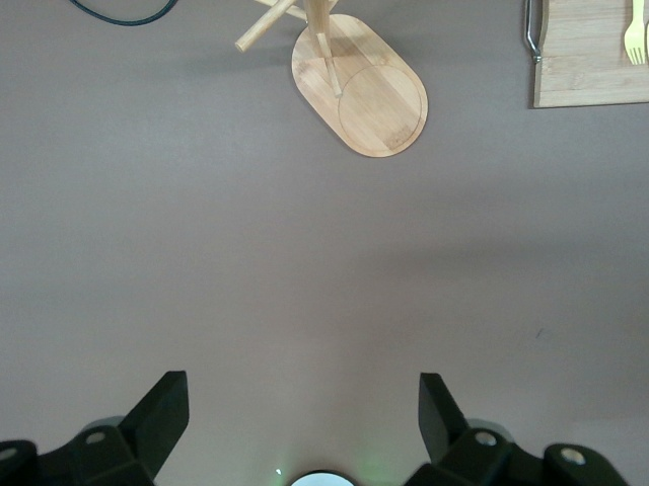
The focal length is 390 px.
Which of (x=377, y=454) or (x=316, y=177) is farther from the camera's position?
(x=377, y=454)

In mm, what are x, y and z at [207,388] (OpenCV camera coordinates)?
(-208, 244, 676)

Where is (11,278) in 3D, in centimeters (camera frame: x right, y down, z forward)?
(-51.5, 5.1, 63.4)

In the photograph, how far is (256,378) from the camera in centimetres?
67.1

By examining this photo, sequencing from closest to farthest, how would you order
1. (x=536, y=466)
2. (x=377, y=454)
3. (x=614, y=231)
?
(x=536, y=466), (x=614, y=231), (x=377, y=454)

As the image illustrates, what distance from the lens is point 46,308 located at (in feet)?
2.118

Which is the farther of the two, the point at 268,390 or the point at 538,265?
the point at 268,390

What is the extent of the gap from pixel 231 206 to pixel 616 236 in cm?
60.5

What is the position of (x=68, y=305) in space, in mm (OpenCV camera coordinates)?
(-429, 96, 644)

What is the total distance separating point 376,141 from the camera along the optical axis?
1.887 feet

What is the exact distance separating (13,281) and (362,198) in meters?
0.581

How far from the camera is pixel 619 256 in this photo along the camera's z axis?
62.1 centimetres

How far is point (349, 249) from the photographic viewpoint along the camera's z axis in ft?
2.039

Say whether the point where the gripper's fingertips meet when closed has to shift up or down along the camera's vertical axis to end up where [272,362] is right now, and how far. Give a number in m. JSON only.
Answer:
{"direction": "down", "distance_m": 0.134}

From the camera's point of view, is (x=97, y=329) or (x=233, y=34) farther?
(x=97, y=329)

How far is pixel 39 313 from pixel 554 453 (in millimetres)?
770

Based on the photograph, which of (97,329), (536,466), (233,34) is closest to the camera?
(536,466)

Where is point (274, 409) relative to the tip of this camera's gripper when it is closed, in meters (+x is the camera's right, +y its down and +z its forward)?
(-0.083, 0.222, 0.521)

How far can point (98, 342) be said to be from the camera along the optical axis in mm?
659

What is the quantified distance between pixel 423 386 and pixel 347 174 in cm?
48.2

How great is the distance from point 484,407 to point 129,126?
0.740 meters

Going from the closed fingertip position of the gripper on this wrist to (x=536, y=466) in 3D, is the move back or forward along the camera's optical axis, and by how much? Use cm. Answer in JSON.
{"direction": "back", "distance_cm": 6.4}

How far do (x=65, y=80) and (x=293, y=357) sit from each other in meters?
0.548

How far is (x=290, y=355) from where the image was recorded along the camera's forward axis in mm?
662

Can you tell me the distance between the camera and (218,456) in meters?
0.706

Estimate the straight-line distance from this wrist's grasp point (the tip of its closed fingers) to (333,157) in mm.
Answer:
471

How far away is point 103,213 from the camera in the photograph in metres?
0.611
